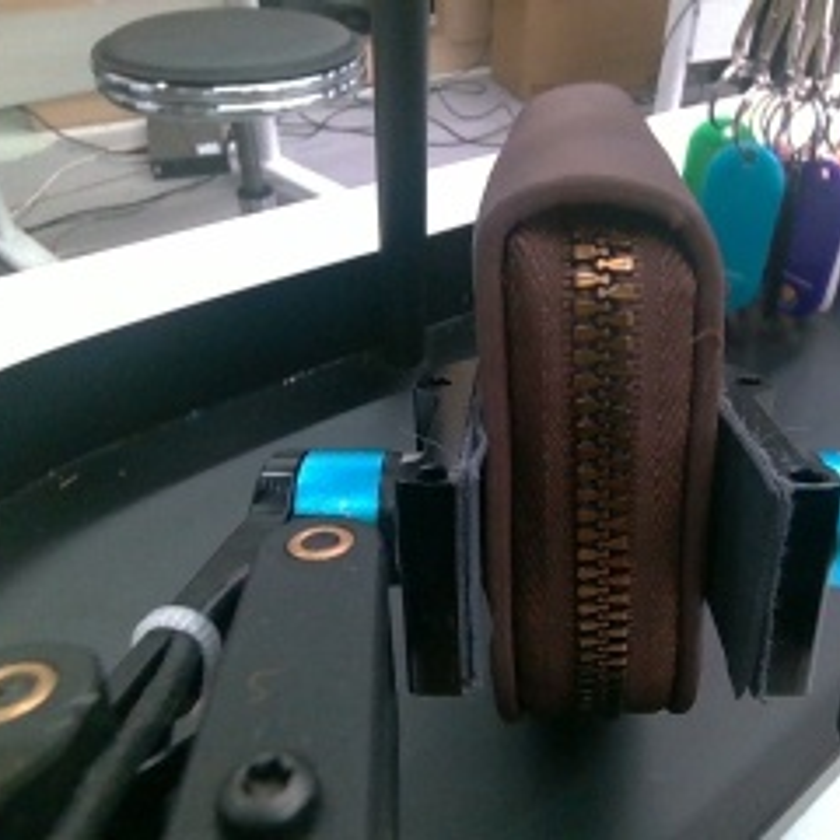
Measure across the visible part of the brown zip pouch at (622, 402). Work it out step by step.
True size ~ 2.6 cm
Endpoints: (481, 402), (719, 402)
Apparent size = 719 - 481 = 238 px
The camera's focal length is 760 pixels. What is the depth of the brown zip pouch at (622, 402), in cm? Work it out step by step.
Distance from the camera = focal length * true size / apparent size = 760 * 2.6 / 238 = 8.3 cm
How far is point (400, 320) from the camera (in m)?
0.201
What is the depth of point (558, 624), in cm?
8.8
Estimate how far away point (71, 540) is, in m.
0.160
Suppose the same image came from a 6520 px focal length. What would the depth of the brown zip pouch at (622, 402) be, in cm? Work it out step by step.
Distance from the camera = focal length * true size / apparent size = 6520 * 2.6 / 238 = 71.2 cm
